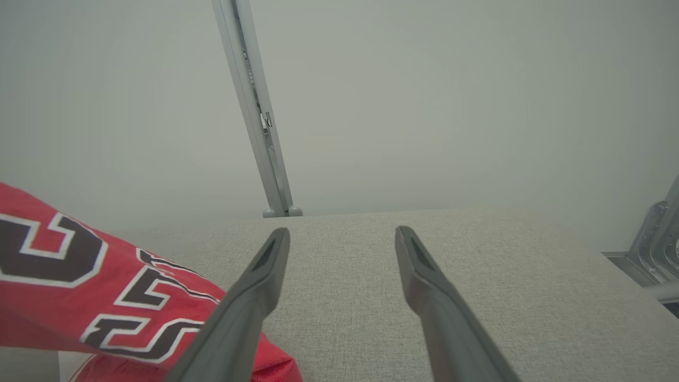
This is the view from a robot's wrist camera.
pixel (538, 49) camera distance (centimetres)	50.5
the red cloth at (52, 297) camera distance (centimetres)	11.2
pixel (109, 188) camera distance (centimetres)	77.0
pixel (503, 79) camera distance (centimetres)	54.2
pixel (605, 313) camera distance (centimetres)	23.0
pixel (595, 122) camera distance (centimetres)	55.3
